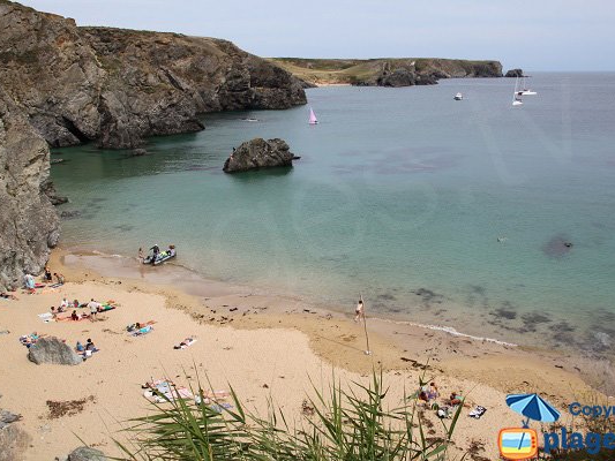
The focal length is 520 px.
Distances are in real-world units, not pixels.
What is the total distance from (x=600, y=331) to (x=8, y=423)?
27626mm

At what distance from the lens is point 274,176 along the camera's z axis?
221 ft

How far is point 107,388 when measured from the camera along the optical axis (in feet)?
71.5

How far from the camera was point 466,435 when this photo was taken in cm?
1892

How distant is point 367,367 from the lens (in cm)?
2415

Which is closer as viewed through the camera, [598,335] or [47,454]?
[47,454]

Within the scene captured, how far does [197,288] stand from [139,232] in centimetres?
1435

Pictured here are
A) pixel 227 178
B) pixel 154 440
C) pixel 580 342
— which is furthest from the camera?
pixel 227 178

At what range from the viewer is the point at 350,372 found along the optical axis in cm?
2359

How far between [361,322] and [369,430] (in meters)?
22.4

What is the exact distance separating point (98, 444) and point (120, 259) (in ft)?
75.5

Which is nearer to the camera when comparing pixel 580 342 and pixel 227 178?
pixel 580 342

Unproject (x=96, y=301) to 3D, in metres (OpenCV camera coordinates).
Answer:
(-12.71, 4.27, 31.31)

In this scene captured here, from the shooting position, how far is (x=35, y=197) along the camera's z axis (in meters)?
37.7

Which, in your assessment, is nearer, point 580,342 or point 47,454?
point 47,454

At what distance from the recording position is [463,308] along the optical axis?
30.0 meters

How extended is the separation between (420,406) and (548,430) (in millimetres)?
4736

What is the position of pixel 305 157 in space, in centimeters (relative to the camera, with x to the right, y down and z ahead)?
(-34, -1120, 7883)

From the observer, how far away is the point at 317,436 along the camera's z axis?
7.13 m

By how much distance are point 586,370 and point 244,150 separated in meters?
53.6

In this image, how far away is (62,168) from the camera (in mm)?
71279

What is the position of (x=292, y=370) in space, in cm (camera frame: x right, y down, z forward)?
(-68, 642, 2364)

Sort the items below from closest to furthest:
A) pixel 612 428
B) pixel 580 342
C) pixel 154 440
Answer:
pixel 154 440, pixel 612 428, pixel 580 342
